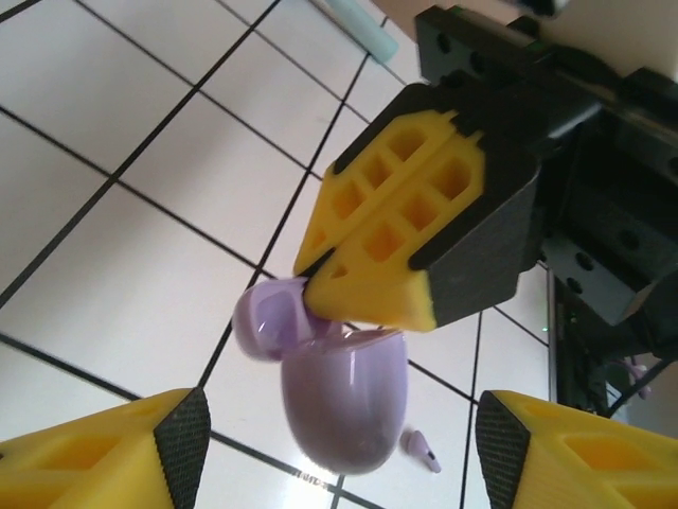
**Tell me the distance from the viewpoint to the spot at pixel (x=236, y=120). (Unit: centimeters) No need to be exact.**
31 cm.

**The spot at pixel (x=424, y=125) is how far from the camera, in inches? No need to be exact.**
5 in.

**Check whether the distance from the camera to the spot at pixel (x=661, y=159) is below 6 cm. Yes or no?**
No.

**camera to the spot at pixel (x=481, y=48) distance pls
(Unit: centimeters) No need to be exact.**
12 cm.

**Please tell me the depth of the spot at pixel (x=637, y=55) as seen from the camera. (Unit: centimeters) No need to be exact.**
10 cm.

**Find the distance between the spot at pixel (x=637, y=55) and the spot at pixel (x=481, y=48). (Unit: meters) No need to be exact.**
0.04 m.

